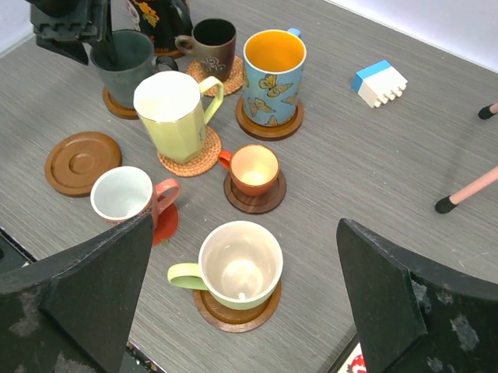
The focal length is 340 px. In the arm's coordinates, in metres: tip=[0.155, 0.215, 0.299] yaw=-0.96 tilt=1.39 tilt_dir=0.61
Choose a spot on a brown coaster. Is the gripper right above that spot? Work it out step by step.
Brown coaster: pixel (231, 320)
Spot straight below the gripper: (247, 303)
Gap right in the image ≈ -0.020 m
Gap up in the image ≈ -0.002 m
Image right, in the arm's axes = (cos(yaw), sin(yaw)) = (cos(-0.96), sin(-0.96)) = (0.574, -0.819)
Image up, in the arm's axes = (-sin(yaw), cos(yaw)) = (0.819, 0.574)
Move = gap right × image right + gap up × image up = -0.020 × (0.574, -0.819) + (-0.002) × (0.819, 0.574) = (-0.013, 0.015) m
Target = tip + move = (0.155, 0.215) + (-0.013, 0.015) = (0.142, 0.230) m
Distance to move = √((-0.013)² + 0.015²) = 0.01985 m
Lined up (within 0.02 m)? 0.01985 < 0.02, so yes
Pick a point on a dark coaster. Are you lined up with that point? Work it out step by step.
Dark coaster: pixel (252, 205)
Spot straight below the gripper: (247, 303)
Gap right in the image ≈ 0.005 m
Gap up in the image ≈ 0.148 m
Image right, in the arm's axes = (cos(yaw), sin(yaw)) = (cos(-0.96), sin(-0.96)) = (0.574, -0.819)
Image up, in the arm's axes = (-sin(yaw), cos(yaw)) = (0.819, 0.574)
Move = gap right × image right + gap up × image up = 0.005 × (0.574, -0.819) + 0.148 × (0.819, 0.574) = (0.124, 0.081) m
Target = tip + move = (0.155, 0.215) + (0.124, 0.081) = (0.279, 0.296) m
Distance to move = √(0.124² + 0.081²) = 0.148 m
Lined up (within 0.02 m)? 0.148 ≥ 0.02, so no
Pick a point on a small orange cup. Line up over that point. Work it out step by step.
Small orange cup: pixel (252, 163)
Spot straight below the gripper: (247, 303)
Gap right in the image ≈ 0.005 m
Gap up in the image ≈ 0.182 m
Image right, in the arm's axes = (cos(yaw), sin(yaw)) = (cos(-0.96), sin(-0.96)) = (0.574, -0.819)
Image up, in the arm's axes = (-sin(yaw), cos(yaw)) = (0.819, 0.574)
Move = gap right × image right + gap up × image up = 0.005 × (0.574, -0.819) + 0.182 × (0.819, 0.574) = (0.152, 0.100) m
Target = tip + move = (0.155, 0.215) + (0.152, 0.100) = (0.307, 0.315) m
Distance to move = √(0.152² + 0.100²) = 0.182 m
Lined up to begin with (within 0.02 m)? 0.182 ≥ 0.02, so no
